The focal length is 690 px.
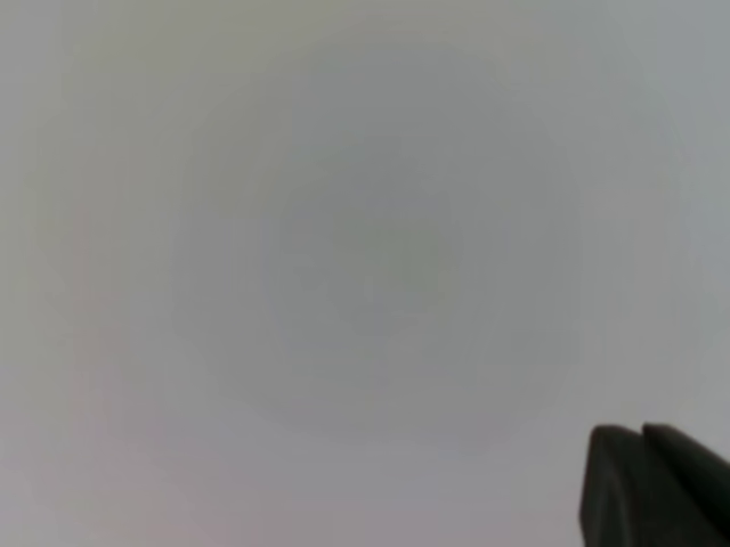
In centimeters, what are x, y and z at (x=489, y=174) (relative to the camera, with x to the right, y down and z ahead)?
(8.9, -7.7, 45.1)

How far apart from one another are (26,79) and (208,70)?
0.114m

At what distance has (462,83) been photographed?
43.7 centimetres

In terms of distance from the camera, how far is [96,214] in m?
0.461

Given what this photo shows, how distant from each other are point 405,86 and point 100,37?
189mm

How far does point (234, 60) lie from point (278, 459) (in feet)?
0.902

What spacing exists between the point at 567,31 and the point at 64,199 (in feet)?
1.102

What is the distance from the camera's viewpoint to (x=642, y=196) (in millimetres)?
453

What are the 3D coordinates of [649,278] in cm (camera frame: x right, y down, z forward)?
(19.8, -1.0, 46.7)

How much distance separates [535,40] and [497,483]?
0.301 m

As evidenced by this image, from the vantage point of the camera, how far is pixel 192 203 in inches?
18.05

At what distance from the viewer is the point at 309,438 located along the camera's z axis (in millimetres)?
500

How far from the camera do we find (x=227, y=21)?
0.424 metres

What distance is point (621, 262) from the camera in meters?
0.464

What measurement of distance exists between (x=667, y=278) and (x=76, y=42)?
406 millimetres

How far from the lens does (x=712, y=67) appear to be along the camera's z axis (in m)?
0.423

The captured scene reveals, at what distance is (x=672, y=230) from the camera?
0.458m

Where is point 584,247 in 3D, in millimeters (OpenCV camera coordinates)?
(154, -30, 463)
